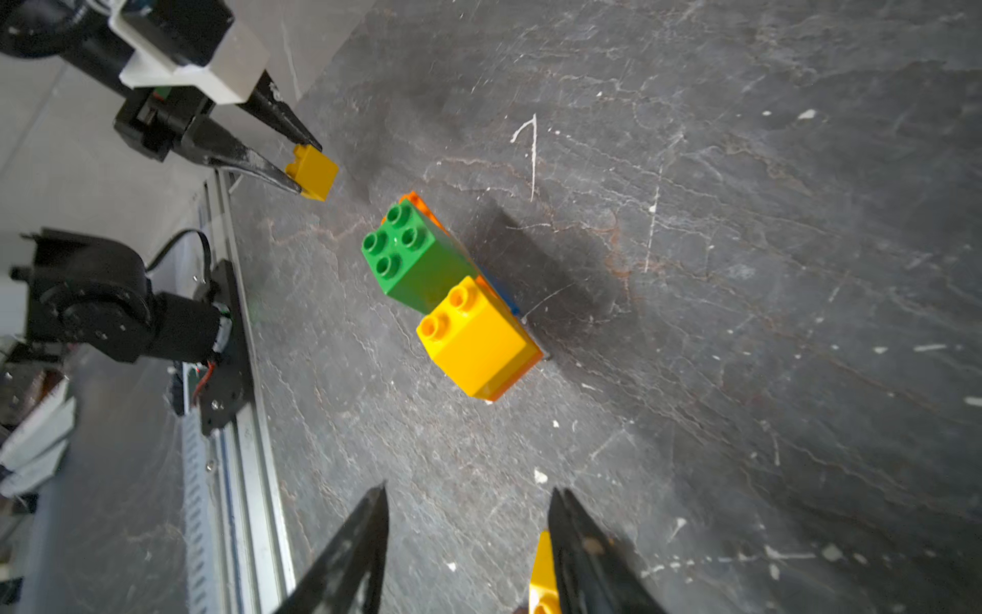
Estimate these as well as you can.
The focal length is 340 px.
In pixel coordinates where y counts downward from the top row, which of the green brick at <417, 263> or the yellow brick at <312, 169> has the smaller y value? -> the yellow brick
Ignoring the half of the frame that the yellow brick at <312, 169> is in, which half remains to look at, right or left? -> right
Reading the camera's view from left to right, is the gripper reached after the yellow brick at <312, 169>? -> yes
